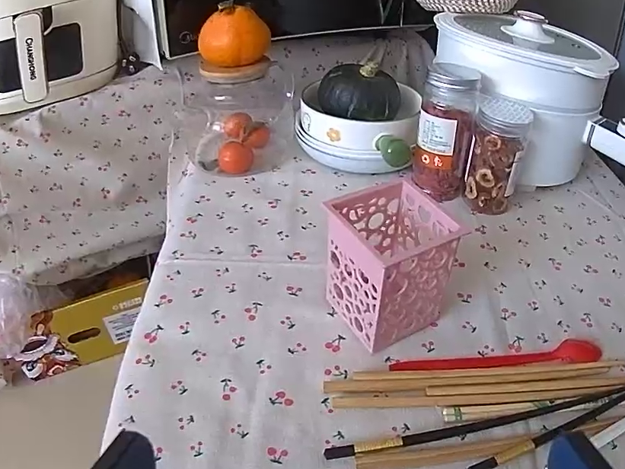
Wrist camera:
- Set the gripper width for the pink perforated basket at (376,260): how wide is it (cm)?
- 9.5 centimeters
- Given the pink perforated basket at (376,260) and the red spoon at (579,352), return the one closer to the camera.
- the pink perforated basket
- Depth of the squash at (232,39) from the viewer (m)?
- 0.427 meters
